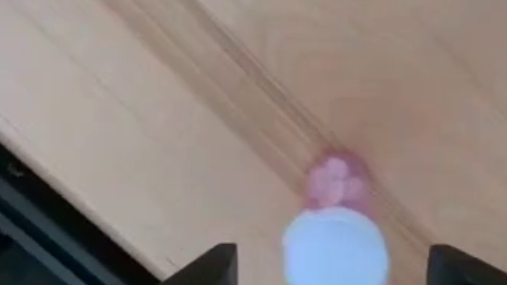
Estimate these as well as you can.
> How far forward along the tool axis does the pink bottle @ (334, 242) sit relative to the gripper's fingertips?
0.5 inches or so.
